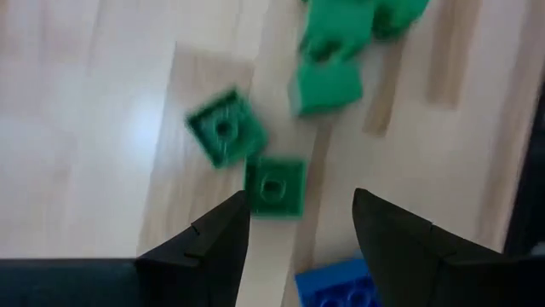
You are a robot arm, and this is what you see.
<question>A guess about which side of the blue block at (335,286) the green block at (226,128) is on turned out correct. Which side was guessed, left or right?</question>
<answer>left</answer>
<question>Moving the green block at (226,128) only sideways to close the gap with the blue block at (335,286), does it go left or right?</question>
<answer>right</answer>
